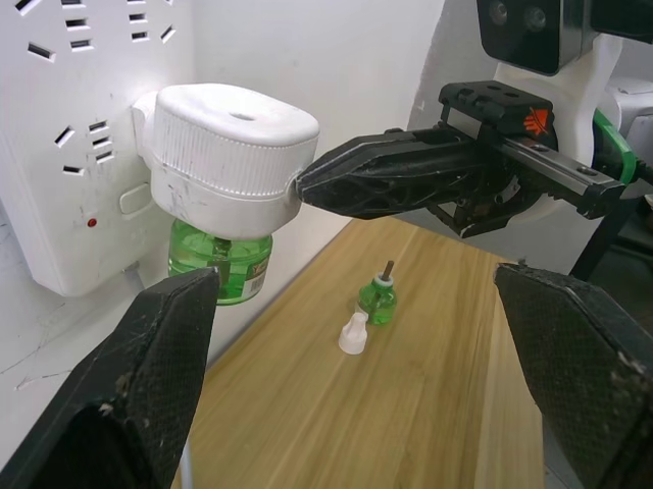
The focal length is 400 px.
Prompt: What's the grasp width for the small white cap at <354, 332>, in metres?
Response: 0.025 metres

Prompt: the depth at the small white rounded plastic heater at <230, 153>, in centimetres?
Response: 12.2 centimetres

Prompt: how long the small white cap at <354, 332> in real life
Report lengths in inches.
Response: 1.6 inches

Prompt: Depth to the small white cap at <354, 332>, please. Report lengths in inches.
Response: 15.3 inches

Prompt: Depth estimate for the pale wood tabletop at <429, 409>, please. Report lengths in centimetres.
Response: 35.9 centimetres

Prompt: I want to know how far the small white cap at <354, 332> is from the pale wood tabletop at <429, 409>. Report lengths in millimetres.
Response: 95 millimetres

